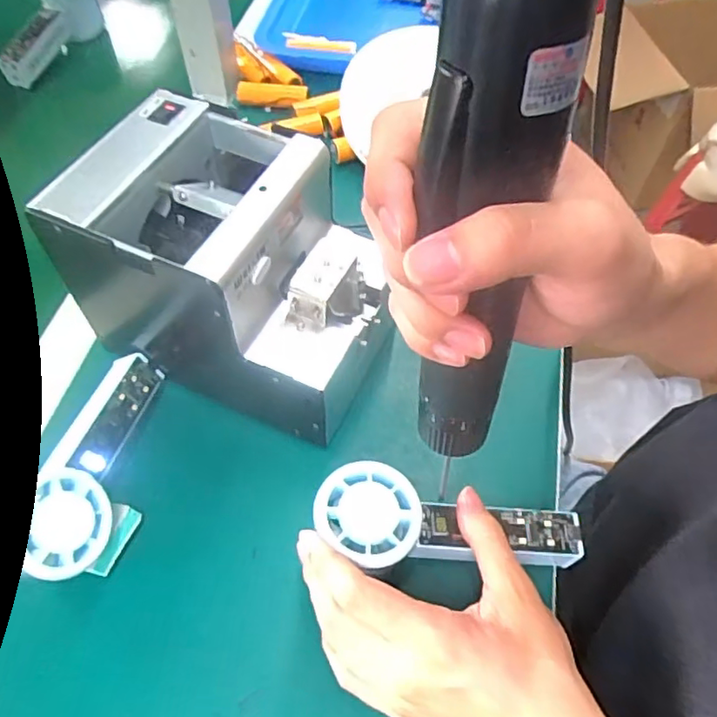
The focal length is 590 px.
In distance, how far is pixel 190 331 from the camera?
0.407 m

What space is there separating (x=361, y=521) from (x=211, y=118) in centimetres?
26.2

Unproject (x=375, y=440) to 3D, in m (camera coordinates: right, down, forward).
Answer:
(0.011, 0.055, 0.397)

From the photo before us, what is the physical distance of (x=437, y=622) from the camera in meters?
0.274

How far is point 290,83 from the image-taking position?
613 millimetres

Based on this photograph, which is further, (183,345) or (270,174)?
(183,345)

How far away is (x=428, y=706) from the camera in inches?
10.93

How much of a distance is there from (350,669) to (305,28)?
69.3 centimetres

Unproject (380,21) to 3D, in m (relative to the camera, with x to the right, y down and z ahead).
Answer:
(0.027, -0.416, 0.726)

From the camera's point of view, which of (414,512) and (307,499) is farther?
(307,499)

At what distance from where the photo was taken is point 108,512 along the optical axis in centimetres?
34.2

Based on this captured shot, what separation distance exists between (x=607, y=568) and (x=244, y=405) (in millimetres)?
259

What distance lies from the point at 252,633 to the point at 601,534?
0.233 m

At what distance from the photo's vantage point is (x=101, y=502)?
1.115ft

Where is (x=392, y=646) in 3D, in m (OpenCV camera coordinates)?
(0.016, 0.134, 0.274)

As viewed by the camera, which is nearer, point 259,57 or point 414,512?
point 414,512

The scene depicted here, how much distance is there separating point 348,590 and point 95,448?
0.602 ft

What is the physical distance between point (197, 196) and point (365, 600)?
0.787ft

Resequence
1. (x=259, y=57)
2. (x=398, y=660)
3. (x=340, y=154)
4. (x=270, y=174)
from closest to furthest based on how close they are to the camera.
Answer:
(x=398, y=660)
(x=270, y=174)
(x=340, y=154)
(x=259, y=57)

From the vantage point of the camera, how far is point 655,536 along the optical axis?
1.087 feet

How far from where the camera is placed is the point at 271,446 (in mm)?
402

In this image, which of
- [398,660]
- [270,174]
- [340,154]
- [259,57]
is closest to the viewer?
[398,660]

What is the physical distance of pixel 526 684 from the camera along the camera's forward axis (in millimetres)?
266
